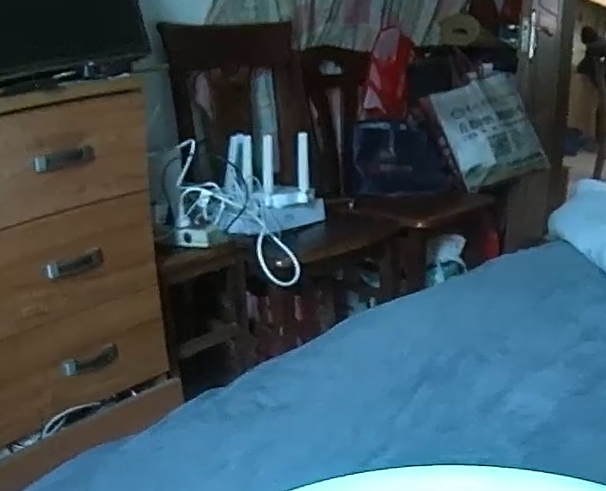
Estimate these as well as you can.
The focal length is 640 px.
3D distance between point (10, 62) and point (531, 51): 1.70 m
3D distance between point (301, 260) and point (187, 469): 0.92 m
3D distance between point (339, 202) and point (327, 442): 1.34 m
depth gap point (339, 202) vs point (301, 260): 0.43 m
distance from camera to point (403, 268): 1.68 m
